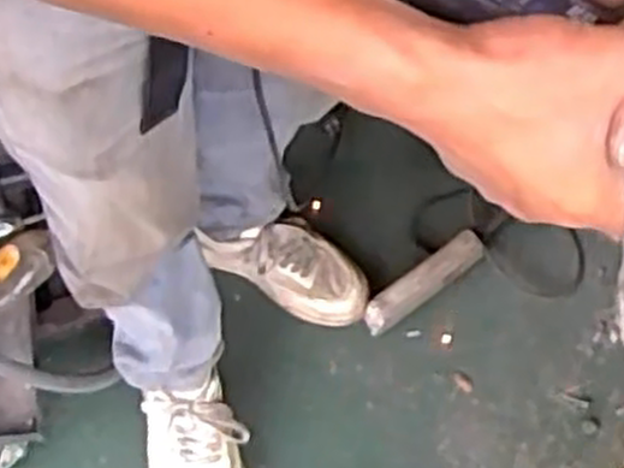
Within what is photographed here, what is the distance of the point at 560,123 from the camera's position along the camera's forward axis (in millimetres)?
363

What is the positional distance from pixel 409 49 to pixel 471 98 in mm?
30

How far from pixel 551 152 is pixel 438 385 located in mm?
849

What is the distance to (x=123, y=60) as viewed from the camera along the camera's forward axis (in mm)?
561

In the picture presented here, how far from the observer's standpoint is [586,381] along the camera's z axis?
1201 mm

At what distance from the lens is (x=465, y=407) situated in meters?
1.18

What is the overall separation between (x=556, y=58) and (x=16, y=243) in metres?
0.81

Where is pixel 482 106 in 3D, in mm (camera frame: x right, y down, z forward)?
(63, -47, 360)

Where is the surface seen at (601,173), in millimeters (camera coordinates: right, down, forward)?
(113, -23, 377)

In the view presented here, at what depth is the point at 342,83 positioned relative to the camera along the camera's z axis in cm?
35.5

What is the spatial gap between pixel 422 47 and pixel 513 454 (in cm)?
89.3

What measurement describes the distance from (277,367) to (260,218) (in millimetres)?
197

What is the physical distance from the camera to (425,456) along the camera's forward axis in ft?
3.77

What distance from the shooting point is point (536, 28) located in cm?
36.0

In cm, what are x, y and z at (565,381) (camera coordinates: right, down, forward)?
(31.7, 18.6, 120.0)

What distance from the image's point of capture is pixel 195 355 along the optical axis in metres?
0.99

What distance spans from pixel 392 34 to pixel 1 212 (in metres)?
0.85

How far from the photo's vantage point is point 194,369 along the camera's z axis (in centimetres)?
102.3
